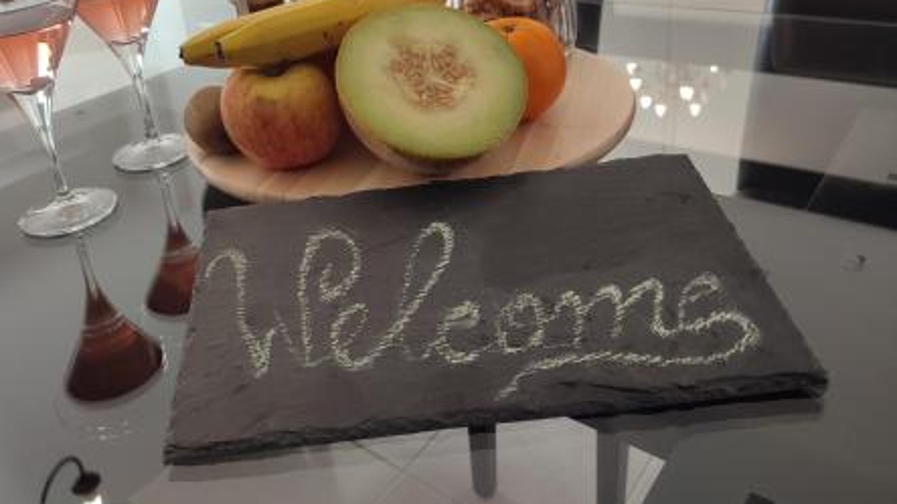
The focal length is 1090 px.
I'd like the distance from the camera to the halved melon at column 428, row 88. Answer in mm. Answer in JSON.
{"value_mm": 705}
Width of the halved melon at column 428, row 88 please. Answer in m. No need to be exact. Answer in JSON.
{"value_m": 0.12}
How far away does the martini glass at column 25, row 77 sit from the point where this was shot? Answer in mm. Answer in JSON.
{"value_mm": 769}
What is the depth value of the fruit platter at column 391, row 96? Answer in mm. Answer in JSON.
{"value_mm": 697}
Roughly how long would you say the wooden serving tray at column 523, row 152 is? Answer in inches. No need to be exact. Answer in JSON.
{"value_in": 12}
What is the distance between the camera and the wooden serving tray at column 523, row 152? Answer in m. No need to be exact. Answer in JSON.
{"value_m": 0.74}
